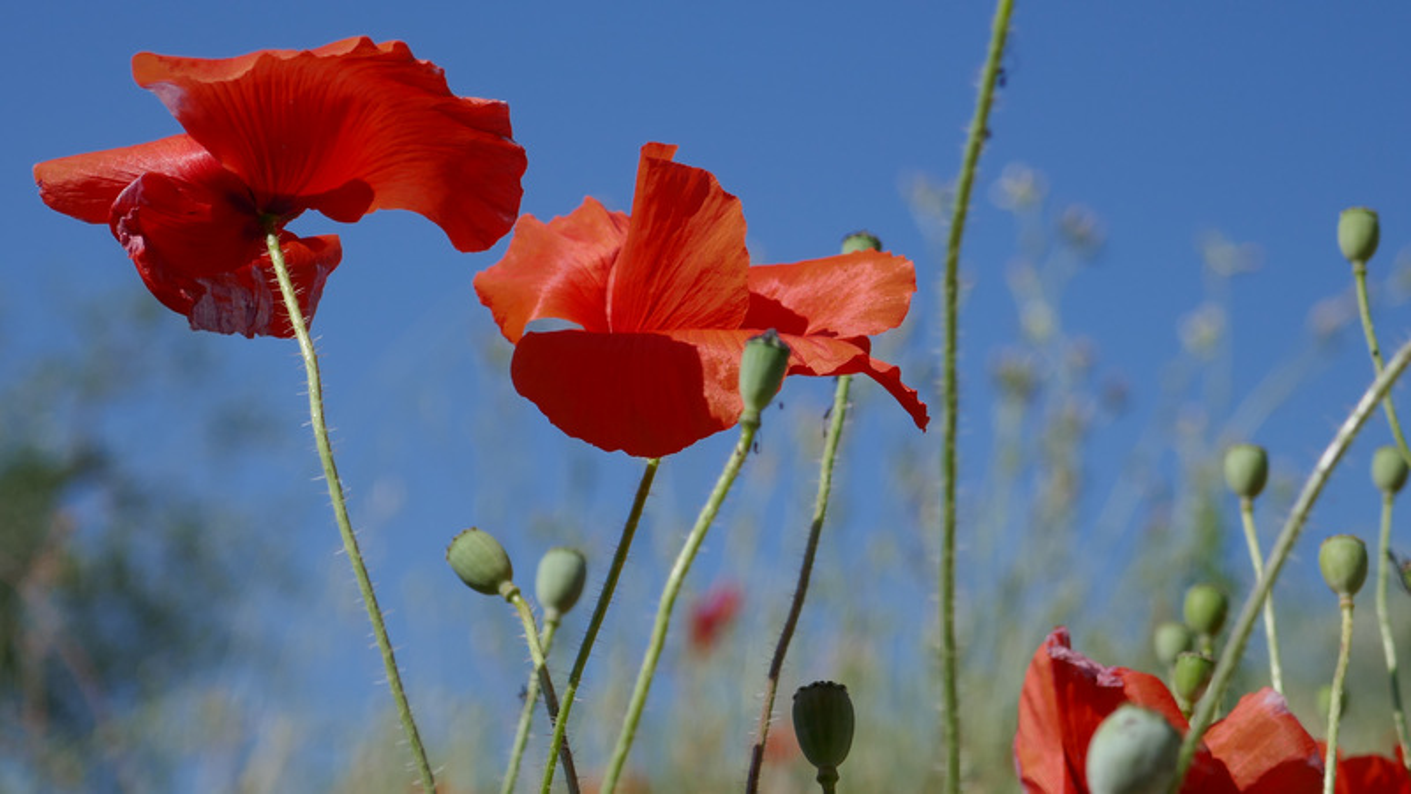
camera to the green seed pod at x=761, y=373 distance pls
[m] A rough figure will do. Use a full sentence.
Along the camera's viewing axis, the green seed pod at x=761, y=373 is 0.35 metres out.
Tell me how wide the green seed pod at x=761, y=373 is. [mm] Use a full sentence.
To grasp the green seed pod at x=761, y=373, the gripper must open about 7 millimetres.
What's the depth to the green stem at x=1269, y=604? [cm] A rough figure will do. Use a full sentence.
The green stem at x=1269, y=604 has a depth from the camera of 40 centimetres.
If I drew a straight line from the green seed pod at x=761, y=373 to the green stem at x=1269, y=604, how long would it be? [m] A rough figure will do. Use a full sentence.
The distance separating the green seed pod at x=761, y=373 and the green stem at x=1269, y=604 is roughly 0.11 metres.
